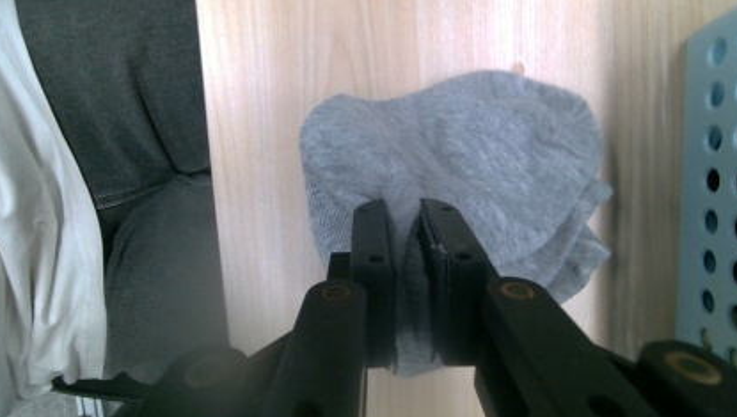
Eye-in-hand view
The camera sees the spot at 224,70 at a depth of 191mm.
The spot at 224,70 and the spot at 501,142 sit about 137mm from each other.
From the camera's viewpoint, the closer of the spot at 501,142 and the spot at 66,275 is the spot at 501,142.
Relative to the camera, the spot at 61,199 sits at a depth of 286mm.
